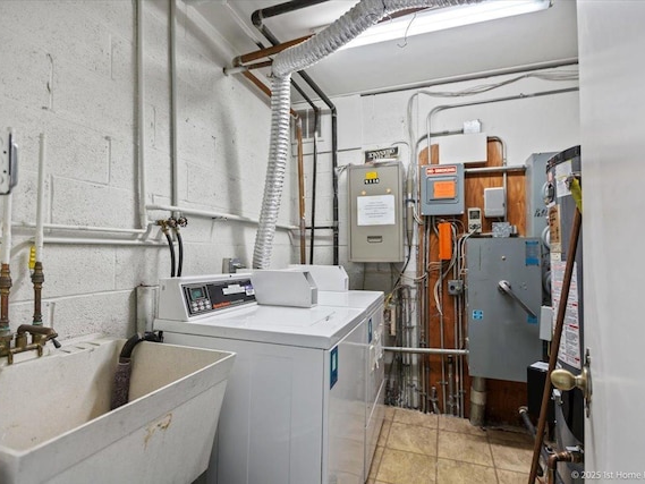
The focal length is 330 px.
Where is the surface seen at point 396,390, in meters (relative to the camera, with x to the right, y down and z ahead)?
(0.63, 1.25, 2.78)

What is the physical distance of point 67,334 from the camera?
125cm

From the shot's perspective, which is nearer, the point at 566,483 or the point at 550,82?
the point at 566,483

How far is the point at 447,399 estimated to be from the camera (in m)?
2.65

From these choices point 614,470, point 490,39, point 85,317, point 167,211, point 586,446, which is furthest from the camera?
point 490,39

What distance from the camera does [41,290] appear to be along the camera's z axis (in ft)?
3.73

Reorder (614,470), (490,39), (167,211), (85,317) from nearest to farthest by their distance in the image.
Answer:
(614,470)
(85,317)
(167,211)
(490,39)

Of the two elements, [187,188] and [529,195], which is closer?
[187,188]

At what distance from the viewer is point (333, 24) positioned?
1697 millimetres

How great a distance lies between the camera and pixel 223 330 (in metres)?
1.27

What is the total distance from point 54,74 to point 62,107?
0.38 feet

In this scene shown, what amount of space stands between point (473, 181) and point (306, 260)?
1.57 m

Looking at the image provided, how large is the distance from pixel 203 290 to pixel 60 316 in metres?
0.50

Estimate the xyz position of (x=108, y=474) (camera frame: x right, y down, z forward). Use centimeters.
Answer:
(-46, 50, 73)

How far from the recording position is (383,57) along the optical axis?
95.6 inches

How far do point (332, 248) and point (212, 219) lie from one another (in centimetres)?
126

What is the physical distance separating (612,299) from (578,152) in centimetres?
104

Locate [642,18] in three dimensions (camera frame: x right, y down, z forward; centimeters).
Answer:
(46, -32, 46)

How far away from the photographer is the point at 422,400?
2.70 meters

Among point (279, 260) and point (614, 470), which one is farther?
point (279, 260)

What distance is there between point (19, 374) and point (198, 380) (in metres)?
0.52

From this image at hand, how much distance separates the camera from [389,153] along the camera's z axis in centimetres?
283

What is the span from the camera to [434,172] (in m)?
2.65
